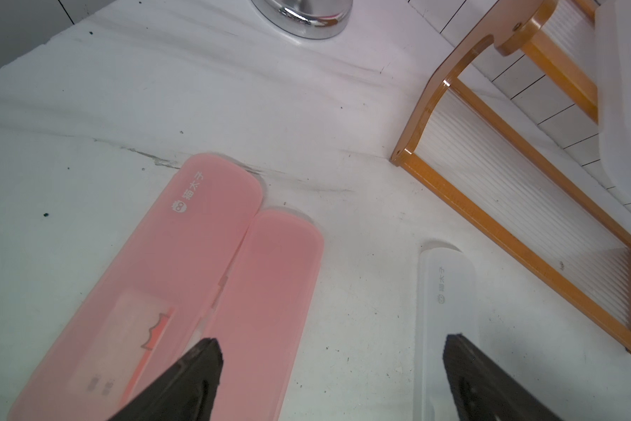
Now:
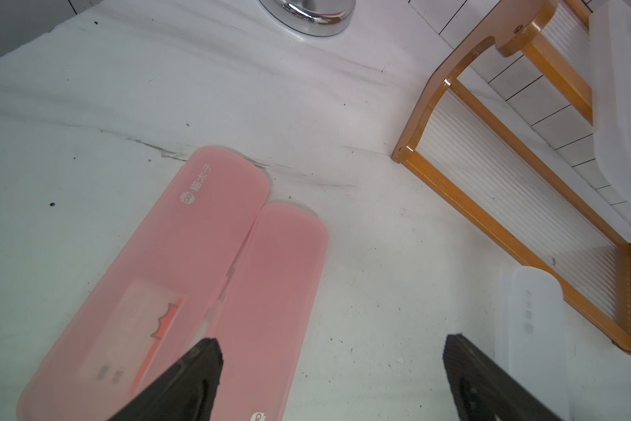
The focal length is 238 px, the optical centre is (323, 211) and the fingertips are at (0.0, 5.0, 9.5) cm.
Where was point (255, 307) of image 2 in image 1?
[248, 315]
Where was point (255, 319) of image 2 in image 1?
[248, 328]
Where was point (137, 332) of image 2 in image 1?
[128, 343]
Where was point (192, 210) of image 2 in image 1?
[185, 218]
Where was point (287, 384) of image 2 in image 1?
[281, 394]
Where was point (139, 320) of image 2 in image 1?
[130, 330]
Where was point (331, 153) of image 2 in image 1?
[327, 157]
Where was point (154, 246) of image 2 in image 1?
[145, 256]
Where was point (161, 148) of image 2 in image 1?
[154, 156]
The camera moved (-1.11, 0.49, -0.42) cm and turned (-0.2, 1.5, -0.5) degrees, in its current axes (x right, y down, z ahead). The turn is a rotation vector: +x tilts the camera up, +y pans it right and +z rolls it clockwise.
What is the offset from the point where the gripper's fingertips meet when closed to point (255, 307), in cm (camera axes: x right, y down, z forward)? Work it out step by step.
Same point in image 1: (248, 315)
Lens distortion: small
With the camera's turn undone = (248, 315) rotated by (0.2, -1.5, 0.5) degrees = (240, 314)
Parallax in x = 240 - 255 = -15 px
Pixels from centre = 240 - 323 = -83 px
Depth = (focal length * move right - pixels from centre * move ahead) / parallax = (238 * (-1.11) - (-83) * (-0.42)) / (-15) = (-264.18 - 34.86) / (-15) = -299.04 / (-15) = 19.9 cm
Right of the camera: about -5.7 cm
Down from the camera: about 7.5 cm
Offset = (right, down, depth) - fingertips = (-5.7, 7.5, 19.9) - (0.0, 5.0, 9.5) = (-5.7, 2.5, 10.4) cm
Between the fingers? no
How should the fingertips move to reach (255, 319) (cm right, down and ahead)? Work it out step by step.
Same point in image 1: (248, 328)
Lens distortion: small
With the camera's turn undone = (248, 328) rotated by (0.2, -1.5, 0.5) degrees = (240, 327)
Parallax in x = 240 - 255 = -15 px
Pixels from centre = 240 - 323 = -83 px
Depth = (focal length * move right - pixels from centre * move ahead) / parallax = (238 * (-1.11) - (-83) * (-0.42)) / (-15) = (-264.18 - 34.86) / (-15) = -299.04 / (-15) = 19.9 cm
Right of the camera: about -5.7 cm
Down from the camera: about 8.5 cm
Offset = (right, down, depth) - fingertips = (-5.7, 8.5, 19.9) - (0.0, 5.0, 9.5) = (-5.7, 3.5, 10.4) cm
Between the fingers? no
